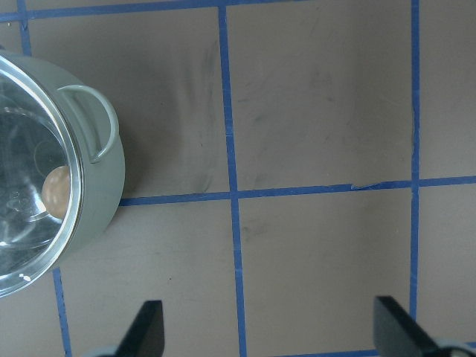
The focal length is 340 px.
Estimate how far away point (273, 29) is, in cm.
41.6
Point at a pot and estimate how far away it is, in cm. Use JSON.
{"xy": [40, 202], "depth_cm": 39.9}
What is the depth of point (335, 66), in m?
0.42
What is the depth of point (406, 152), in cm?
43.9
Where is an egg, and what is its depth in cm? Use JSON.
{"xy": [56, 186], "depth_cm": 36.8}
